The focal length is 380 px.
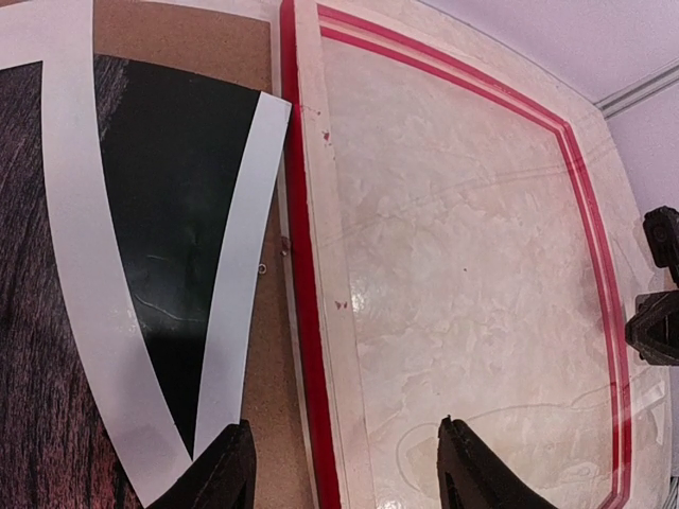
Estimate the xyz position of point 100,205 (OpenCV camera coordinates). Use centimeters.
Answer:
(-9.1, -1.9, 12.1)

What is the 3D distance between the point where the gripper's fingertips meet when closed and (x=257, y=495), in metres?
0.061

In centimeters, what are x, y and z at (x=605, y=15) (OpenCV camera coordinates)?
(33.9, -30.8, 32.4)

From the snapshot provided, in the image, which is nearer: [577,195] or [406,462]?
[406,462]

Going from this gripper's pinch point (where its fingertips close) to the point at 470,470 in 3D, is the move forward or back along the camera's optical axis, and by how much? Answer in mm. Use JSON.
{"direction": "back", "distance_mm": 27}

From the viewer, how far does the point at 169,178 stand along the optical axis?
13.8 cm

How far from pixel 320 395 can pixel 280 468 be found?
34 millimetres

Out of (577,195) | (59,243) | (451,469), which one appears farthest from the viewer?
(577,195)

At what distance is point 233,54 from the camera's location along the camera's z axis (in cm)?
17.0

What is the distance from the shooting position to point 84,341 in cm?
10.7

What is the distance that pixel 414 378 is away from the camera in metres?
0.175

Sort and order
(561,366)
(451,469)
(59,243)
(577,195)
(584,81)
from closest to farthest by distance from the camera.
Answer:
(451,469) → (59,243) → (561,366) → (577,195) → (584,81)

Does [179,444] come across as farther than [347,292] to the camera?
No

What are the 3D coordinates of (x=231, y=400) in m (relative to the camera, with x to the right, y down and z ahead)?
(-0.040, 0.054, 0.128)

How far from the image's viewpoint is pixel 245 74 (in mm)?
170

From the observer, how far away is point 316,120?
172mm

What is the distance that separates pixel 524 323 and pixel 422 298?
0.095 meters

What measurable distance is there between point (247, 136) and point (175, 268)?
6.8 cm

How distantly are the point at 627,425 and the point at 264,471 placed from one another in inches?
15.32

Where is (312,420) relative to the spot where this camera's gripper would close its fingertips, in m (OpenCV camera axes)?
(-0.013, 0.016, 0.048)

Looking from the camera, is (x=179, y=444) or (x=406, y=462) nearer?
(x=179, y=444)

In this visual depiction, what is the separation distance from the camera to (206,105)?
0.153m

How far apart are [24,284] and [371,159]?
0.174 m

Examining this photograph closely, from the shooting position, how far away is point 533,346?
23.0 cm

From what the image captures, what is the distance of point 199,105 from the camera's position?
0.152 meters

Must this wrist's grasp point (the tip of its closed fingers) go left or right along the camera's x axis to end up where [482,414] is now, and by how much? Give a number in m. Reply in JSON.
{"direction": "right", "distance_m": 0.080}

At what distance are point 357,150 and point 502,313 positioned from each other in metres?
0.134
